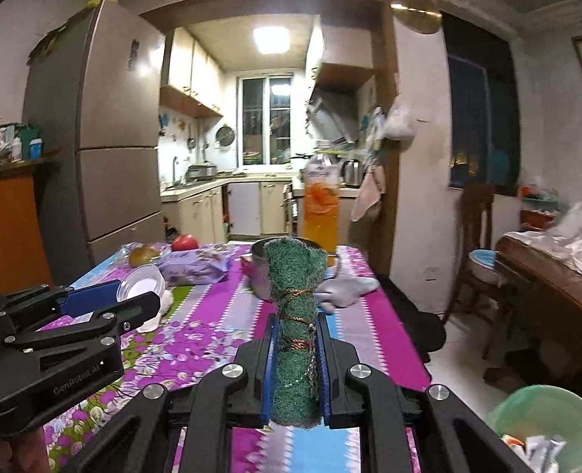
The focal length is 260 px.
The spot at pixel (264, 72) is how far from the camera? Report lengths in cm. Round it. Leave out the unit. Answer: 314
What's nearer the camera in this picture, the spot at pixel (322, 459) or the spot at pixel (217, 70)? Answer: spot at pixel (322, 459)
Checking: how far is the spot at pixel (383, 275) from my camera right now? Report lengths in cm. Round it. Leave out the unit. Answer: 157
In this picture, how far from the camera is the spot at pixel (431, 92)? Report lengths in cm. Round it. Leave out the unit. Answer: 122
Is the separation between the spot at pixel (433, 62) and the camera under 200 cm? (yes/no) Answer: Yes.
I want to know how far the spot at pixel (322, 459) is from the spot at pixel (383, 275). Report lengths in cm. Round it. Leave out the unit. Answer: 150
